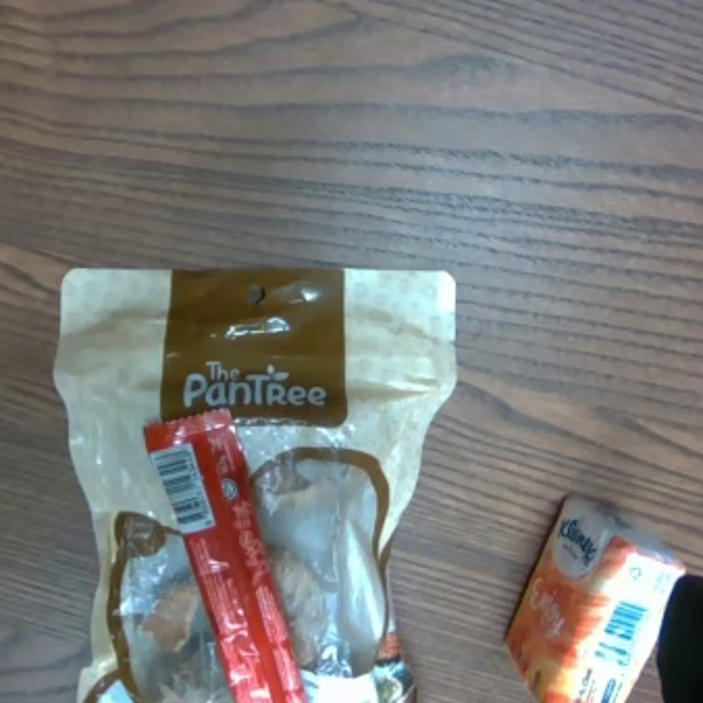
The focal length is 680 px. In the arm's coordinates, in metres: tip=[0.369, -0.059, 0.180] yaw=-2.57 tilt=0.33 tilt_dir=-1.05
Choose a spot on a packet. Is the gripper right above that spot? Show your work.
Packet: at (583, 635)
Spot straight below the gripper: (280, 410)
Gap right in the image: about 0.110 m
Gap up in the image: about -0.078 m
Image right, in the arm's axes = (cos(yaw), sin(yaw)) = (cos(-2.57), sin(-2.57)) = (-0.841, -0.541)
Image up, in the arm's axes = (-sin(yaw), cos(yaw)) = (0.541, -0.841)
Move = gap right * image right + gap up * image up = 0.110 * (-0.841, -0.541) + (-0.078) * (0.541, -0.841) = (-0.135, 0.006) m
Goal = tip + move = (0.369, -0.059) + (-0.135, 0.006) = (0.234, -0.053) m
Distance to move = sqrt((-0.135)^2 + 0.006^2) = 0.135 m
Lined up (within 0.02 m)? 0.135 >= 0.02, so no
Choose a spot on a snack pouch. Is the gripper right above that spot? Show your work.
Snack pouch: at (315, 350)
Spot straight below the gripper: (280, 410)
Gap right in the image: about 0.013 m
Gap up in the image: about 0.022 m
Image right, in the arm's axes = (cos(yaw), sin(yaw)) = (cos(-2.57), sin(-2.57)) = (-0.841, -0.541)
Image up, in the arm's axes = (-sin(yaw), cos(yaw)) = (0.541, -0.841)
Move = gap right * image right + gap up * image up = 0.013 * (-0.841, -0.541) + 0.022 * (0.541, -0.841) = (0.001, -0.026) m
Goal = tip + move = (0.369, -0.059) + (0.001, -0.026) = (0.370, -0.085) m
Distance to move = sqrt(0.001^2 + (-0.026)^2) = 0.026 m
Lined up (within 0.02 m)? 0.026 >= 0.02, so no
